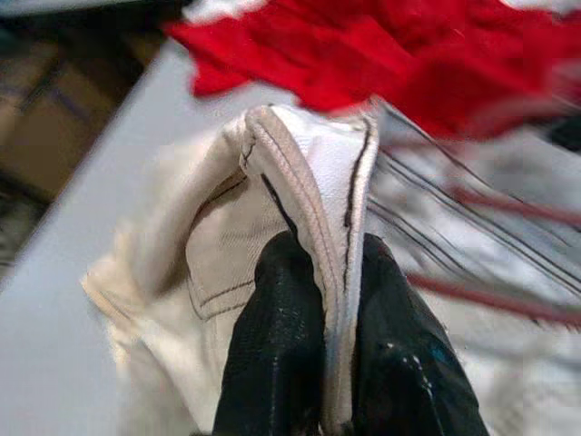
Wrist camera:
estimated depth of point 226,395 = 6 cm
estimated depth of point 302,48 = 48 cm
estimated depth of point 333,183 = 7 cm
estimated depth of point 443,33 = 39 cm
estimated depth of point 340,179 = 7 cm
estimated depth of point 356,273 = 6 cm
